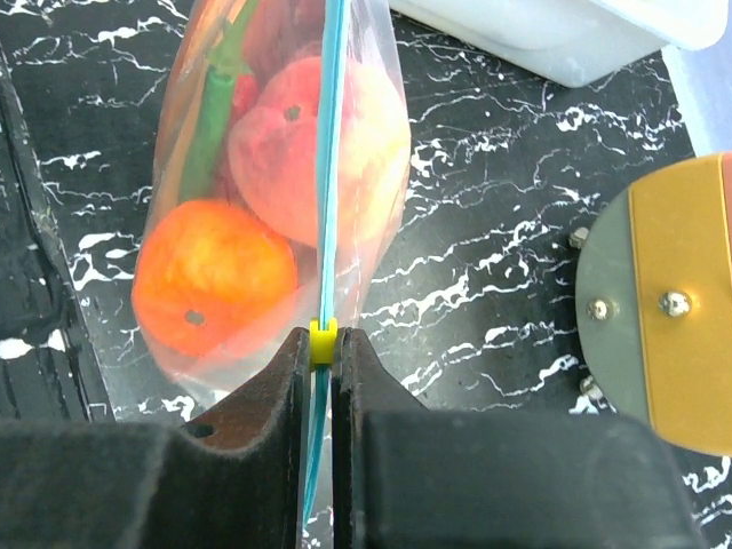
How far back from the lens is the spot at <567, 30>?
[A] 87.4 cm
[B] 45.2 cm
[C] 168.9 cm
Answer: B
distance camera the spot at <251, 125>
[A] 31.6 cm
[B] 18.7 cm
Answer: B
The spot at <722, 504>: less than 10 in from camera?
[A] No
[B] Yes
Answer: A
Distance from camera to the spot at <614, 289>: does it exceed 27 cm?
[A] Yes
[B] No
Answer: A
